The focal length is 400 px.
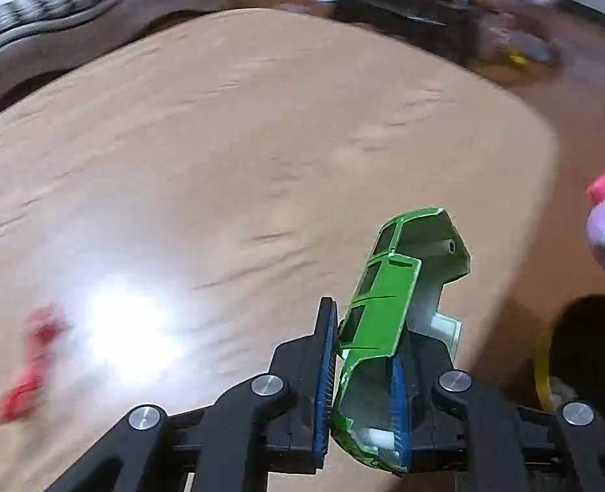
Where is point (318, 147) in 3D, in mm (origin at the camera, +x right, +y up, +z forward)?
(12, 78, 311)

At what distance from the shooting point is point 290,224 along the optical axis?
261 mm

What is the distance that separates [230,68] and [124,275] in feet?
0.891

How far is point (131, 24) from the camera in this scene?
802 millimetres

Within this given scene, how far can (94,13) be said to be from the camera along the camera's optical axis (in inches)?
28.14

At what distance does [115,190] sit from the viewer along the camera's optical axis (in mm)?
284

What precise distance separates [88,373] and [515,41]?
6.813 feet

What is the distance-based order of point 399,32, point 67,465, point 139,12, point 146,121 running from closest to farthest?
1. point 67,465
2. point 146,121
3. point 139,12
4. point 399,32

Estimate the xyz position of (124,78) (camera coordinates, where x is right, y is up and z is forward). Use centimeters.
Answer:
(-21.3, 18.6, 40.1)

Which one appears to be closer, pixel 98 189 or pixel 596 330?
pixel 98 189

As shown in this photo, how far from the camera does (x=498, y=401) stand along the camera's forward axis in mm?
69

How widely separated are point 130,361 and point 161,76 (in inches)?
12.70

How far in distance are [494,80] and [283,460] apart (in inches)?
62.45

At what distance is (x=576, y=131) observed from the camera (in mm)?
1121

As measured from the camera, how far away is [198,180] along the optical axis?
288 mm

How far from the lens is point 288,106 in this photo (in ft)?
1.151

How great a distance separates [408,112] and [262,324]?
0.243 meters

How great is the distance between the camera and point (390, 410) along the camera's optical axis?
0.287ft

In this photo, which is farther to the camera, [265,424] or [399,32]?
[399,32]

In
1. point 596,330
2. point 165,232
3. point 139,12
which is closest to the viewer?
point 165,232

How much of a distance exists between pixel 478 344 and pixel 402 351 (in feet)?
0.443

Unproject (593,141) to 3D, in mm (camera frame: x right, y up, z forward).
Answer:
(1010, 349, 1089)

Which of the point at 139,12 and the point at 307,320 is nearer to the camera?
the point at 307,320
